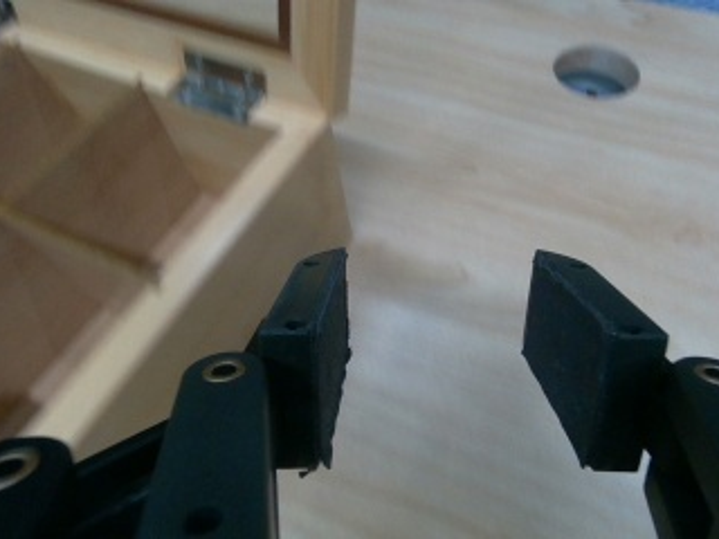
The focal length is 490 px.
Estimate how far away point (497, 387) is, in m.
0.190
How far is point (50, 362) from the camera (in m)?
0.193
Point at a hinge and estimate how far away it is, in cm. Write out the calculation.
Pixel: (221, 88)
Endpoints: (213, 110), (227, 64)
Size in the image = √((227 − 213)² + (110 − 64)²) = 48 px
True size ≈ 1.7 cm
Depth = focal length × true size / size in the image = 490 × 1.7 / 48 = 17.4 cm
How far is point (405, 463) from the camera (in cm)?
17.7
